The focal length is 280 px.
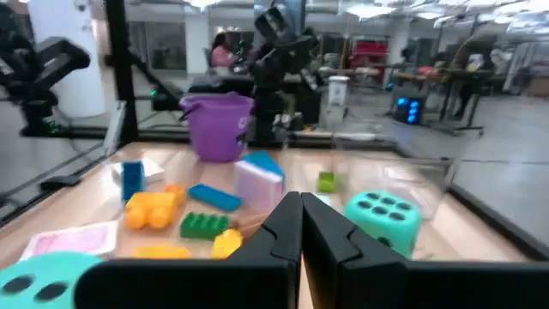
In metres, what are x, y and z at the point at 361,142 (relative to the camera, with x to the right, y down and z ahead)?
(0.249, -0.041, 0.799)

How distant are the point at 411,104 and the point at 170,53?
4341 mm

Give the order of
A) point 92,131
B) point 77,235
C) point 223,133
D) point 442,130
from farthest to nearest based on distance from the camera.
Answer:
point 442,130 > point 92,131 > point 223,133 > point 77,235

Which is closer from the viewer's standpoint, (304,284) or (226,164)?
(304,284)

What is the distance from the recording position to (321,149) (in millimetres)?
770

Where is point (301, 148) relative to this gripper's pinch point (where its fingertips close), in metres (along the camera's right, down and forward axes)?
(0.064, -0.042, 0.668)

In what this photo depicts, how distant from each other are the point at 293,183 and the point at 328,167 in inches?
4.94

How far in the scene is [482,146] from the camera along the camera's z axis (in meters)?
3.767

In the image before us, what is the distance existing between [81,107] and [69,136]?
388.6cm

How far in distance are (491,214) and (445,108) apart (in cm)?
491.1

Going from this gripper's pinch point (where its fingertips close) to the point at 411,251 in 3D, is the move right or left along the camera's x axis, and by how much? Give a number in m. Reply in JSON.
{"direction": "right", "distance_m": 0.141}

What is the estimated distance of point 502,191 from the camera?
256.1cm

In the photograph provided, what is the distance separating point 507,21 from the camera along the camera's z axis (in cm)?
436.5

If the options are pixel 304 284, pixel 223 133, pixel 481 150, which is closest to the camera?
pixel 304 284

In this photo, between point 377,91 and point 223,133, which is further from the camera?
point 377,91

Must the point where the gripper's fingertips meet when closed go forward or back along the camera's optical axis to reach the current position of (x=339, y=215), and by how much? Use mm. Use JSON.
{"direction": "back", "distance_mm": 27}

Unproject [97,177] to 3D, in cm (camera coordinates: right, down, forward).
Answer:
(-34.4, 4.0, 53.7)

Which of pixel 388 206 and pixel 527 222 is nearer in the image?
pixel 388 206

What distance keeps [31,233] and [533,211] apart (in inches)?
121.62

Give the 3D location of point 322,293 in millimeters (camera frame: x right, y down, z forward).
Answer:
(13, 38, 76)

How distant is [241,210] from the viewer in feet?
1.492

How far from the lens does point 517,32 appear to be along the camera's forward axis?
4388mm

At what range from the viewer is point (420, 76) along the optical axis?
15.671ft

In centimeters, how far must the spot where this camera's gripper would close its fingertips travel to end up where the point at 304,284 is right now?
24.3

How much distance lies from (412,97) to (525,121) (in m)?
2.044

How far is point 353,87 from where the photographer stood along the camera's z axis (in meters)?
5.438

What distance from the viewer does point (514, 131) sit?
4436 mm
